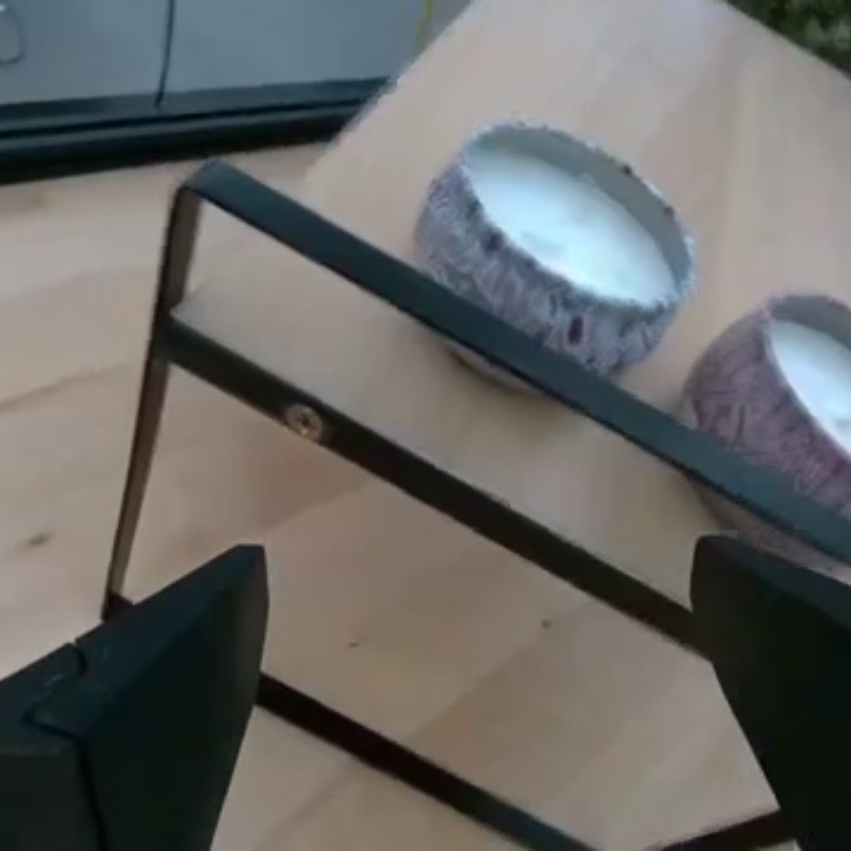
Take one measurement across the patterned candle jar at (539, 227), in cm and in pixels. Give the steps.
Actual size ≈ 5.5 cm
Edge pixels: (445, 171), (674, 308)
Size in the image = √((674 − 445)² + (308 − 171)²) = 267 px
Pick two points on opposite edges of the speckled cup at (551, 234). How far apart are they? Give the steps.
Actual size ≈ 5.5 cm
Edge pixels: (445, 171), (674, 308)
Size in the image = √((674 − 445)² + (308 − 171)²) = 267 px
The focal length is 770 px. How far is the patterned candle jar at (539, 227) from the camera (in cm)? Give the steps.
Distance from the camera = focal length × actual size / size in the image = 770 × 5.5 / 267 = 15.9 cm
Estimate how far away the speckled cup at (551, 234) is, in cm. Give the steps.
Distance from the camera = focal length × actual size / size in the image = 770 × 5.5 / 267 = 15.9 cm
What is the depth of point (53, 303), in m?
0.327
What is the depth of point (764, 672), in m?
0.088
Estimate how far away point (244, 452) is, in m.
0.321
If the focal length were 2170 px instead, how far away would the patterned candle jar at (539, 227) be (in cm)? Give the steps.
Distance from the camera = focal length × actual size / size in the image = 2170 × 5.5 / 267 = 44.7 cm
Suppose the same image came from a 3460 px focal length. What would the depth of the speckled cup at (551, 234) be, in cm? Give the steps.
Distance from the camera = focal length × actual size / size in the image = 3460 × 5.5 / 267 = 71.3 cm
